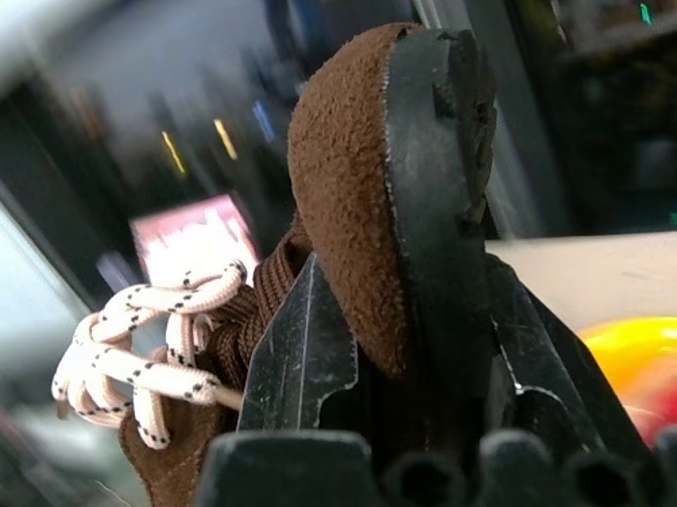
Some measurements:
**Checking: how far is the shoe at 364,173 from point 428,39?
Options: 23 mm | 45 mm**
23 mm

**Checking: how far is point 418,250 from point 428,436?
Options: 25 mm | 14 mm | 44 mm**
25 mm

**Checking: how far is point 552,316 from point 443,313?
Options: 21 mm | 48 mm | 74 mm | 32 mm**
21 mm

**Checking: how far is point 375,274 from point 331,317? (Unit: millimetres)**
12 mm

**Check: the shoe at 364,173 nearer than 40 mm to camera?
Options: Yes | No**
No

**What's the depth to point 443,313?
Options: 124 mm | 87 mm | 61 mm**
61 mm

